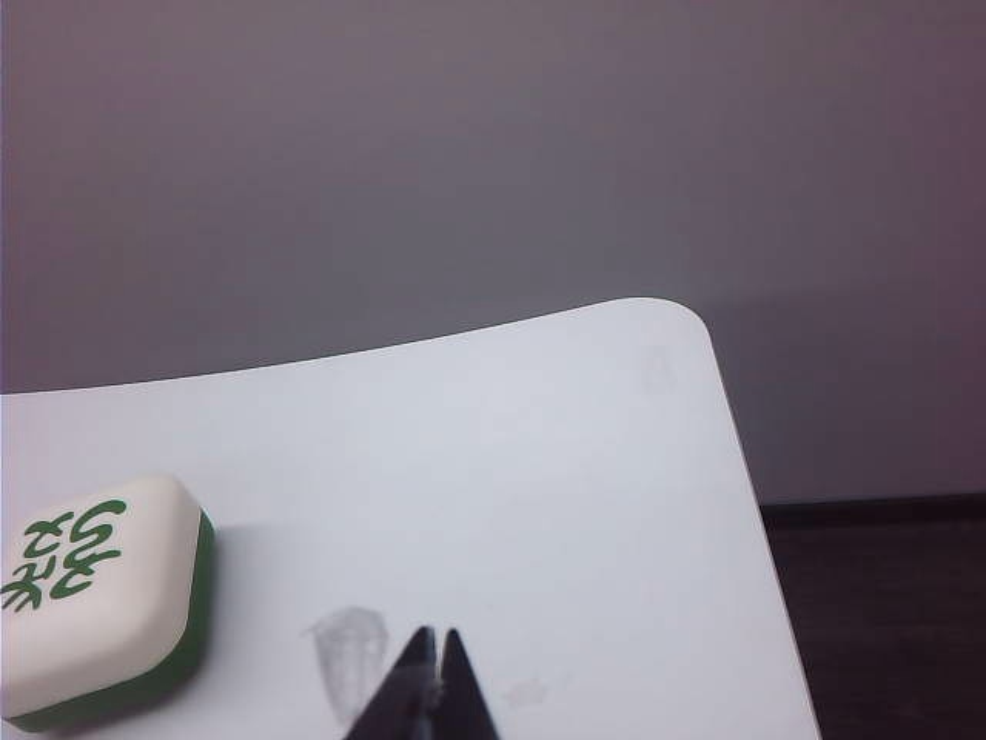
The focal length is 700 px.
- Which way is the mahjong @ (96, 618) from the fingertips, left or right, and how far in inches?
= 6.2 to the left
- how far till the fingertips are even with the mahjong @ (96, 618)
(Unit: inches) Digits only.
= 4.8
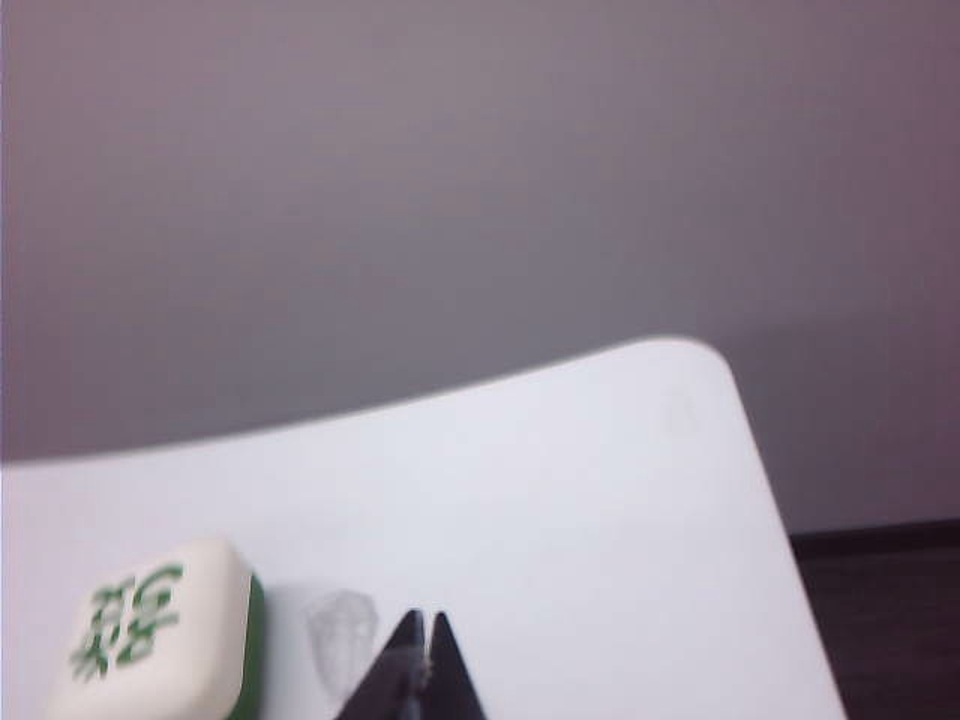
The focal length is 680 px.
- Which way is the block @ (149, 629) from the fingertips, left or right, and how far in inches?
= 5.9 to the left
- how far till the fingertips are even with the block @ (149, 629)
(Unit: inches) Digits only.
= 5.4
